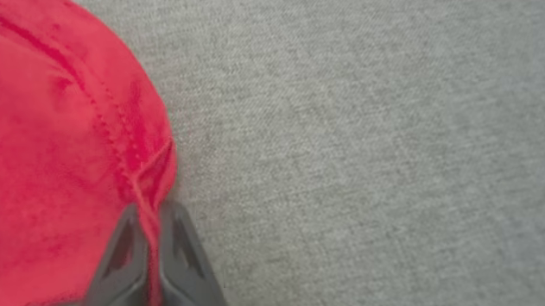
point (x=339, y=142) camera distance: 111 millimeters
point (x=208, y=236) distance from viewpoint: 92 millimeters
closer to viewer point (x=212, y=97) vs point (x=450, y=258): Point (x=450, y=258)
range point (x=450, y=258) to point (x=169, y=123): 70 millimeters
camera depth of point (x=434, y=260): 95 millimeters
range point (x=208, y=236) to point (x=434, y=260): 46 millimeters
